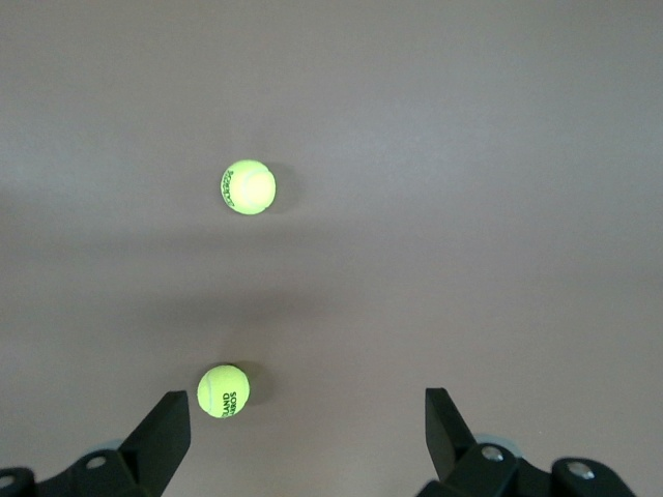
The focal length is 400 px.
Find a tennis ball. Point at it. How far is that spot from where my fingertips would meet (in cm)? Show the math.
Where the fingertips would meet: at (307, 396), depth ≈ 16.4 cm
Tennis ball: at (224, 388), depth ≈ 51.4 cm
Forward = object depth − fingertip depth = 51.4 − 16.4 = 35.0 cm
Right of the fingertips ≈ -13.0 cm
Down from the fingertips ≈ 11.9 cm
Total distance = √(forward² + right² + down²) = √(35.0² + (-13.0)² + 11.9²) = 39.2 cm
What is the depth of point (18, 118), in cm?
51.4
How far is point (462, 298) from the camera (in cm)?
55.7
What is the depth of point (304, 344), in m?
0.565
